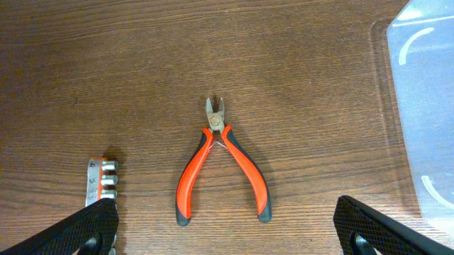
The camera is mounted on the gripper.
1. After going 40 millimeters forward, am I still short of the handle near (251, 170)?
yes
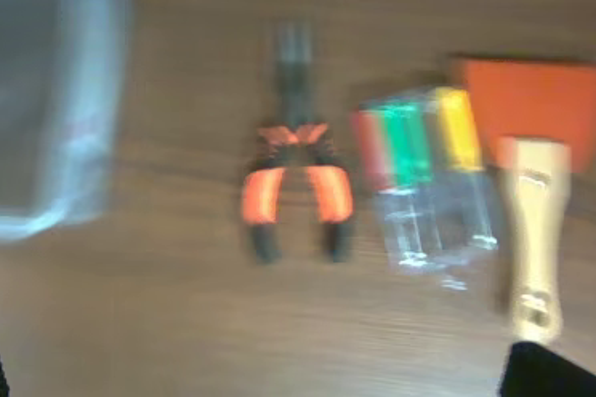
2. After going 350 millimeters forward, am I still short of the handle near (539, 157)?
no
